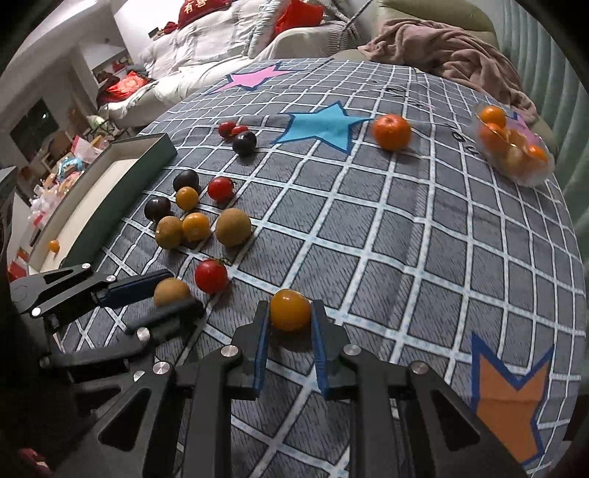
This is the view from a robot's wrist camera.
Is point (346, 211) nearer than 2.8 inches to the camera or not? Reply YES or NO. NO
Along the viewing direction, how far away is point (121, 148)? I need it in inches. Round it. 12 inches
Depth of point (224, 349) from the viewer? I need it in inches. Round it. 3 inches
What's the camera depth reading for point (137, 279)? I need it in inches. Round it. 5 inches
